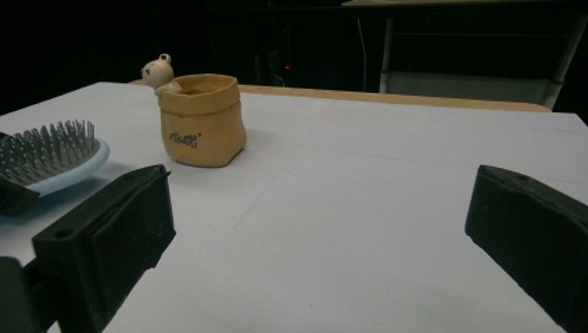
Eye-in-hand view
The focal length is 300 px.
The tan holder measures 7.7 cm across.
Taking depth into account, the tan holder near x=203, y=128 and the pale figurine near x=158, y=71 are 6.2 cm apart.
